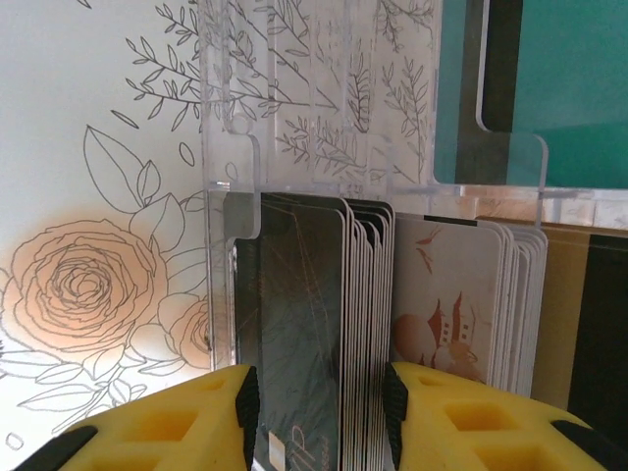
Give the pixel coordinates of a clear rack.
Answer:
[314, 98]

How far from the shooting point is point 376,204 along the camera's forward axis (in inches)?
3.49

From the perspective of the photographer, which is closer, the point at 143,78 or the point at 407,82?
the point at 143,78

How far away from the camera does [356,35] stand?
0.458 feet

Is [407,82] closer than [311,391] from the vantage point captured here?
No

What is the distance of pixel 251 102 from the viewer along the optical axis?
124mm

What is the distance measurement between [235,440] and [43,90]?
97mm

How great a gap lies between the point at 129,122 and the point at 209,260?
0.048 metres

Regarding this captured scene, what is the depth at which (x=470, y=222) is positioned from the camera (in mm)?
79

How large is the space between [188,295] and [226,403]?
0.059m

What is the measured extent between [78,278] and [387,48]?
5.21 inches

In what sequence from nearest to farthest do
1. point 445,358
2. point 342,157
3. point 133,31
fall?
point 445,358 → point 133,31 → point 342,157

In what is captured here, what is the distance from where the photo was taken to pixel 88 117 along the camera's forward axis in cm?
10.3

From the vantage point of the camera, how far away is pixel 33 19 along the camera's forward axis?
0.310 feet

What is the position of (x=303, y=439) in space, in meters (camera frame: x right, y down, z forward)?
(-0.003, 0.053, 0.099)

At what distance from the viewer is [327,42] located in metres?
0.134

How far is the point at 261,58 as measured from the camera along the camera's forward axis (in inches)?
4.87

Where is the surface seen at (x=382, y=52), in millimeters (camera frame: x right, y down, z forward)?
(25, -70, 146)
